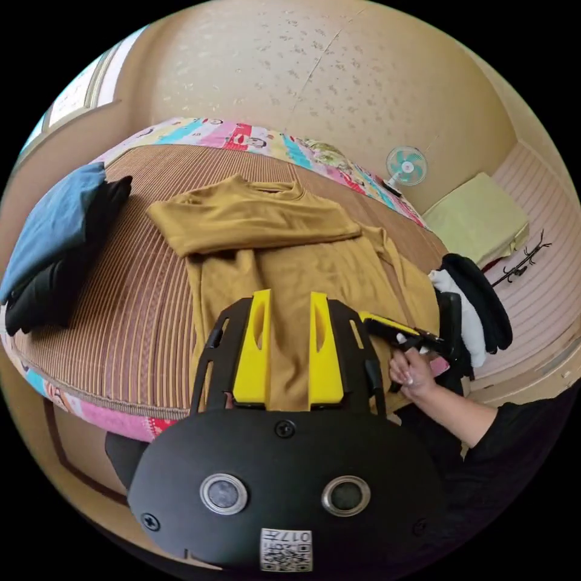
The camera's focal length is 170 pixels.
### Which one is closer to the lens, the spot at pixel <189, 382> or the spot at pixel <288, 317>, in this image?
spot at pixel <189, 382>

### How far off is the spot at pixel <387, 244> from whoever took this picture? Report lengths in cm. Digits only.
47.3

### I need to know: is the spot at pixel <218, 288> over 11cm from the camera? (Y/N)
Y

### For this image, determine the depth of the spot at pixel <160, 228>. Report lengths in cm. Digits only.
21.6

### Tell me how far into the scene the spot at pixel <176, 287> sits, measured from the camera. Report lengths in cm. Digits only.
19.7

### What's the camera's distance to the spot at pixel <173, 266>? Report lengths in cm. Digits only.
21.0

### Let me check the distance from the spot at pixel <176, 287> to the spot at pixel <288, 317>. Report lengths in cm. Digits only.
15.9

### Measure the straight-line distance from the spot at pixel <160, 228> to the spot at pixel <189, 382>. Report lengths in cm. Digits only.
23.8

